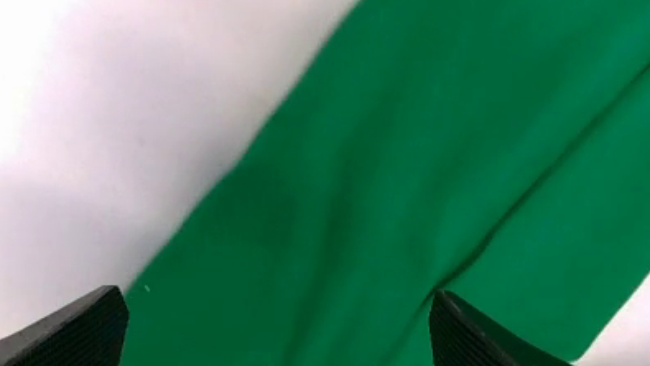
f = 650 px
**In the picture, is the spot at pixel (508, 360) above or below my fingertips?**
below

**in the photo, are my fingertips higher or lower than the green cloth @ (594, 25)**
lower

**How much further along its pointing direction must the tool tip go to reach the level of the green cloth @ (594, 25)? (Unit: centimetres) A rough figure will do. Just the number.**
18

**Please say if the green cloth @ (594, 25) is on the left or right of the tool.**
right

